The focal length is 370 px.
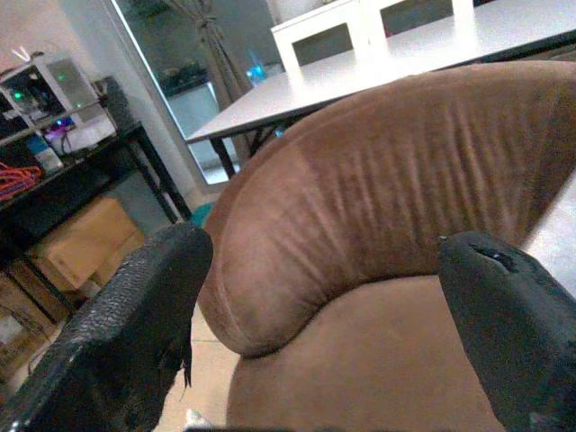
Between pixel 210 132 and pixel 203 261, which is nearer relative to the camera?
pixel 203 261

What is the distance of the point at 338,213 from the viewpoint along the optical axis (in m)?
0.76

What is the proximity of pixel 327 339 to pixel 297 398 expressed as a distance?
128 mm

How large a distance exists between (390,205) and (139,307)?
707 millimetres

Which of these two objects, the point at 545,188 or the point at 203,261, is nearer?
the point at 203,261

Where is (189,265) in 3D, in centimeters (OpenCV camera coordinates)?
(-2.4, 1.2, 8.5)

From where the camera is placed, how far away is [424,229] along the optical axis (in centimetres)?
72.6

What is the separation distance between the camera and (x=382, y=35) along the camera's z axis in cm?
137.9

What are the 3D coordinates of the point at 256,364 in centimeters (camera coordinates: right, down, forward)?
(-7.3, 29.7, 73.6)

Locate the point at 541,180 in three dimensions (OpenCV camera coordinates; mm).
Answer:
(405, -58, 599)

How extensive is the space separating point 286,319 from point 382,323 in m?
0.18

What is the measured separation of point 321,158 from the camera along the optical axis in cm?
76.0

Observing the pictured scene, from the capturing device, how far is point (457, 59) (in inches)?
30.43

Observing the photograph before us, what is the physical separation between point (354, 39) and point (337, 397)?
1302 millimetres

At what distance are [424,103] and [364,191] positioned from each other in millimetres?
201

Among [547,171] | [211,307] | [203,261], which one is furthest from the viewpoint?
[211,307]

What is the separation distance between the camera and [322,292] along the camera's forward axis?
0.79m

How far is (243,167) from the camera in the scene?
0.80 meters

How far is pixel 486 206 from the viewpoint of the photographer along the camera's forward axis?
2.184 feet

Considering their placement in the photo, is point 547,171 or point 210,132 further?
point 210,132

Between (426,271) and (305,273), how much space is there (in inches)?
9.88

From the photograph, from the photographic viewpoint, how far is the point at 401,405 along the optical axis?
0.54 meters

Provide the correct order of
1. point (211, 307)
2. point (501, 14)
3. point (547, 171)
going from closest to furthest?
point (547, 171), point (211, 307), point (501, 14)
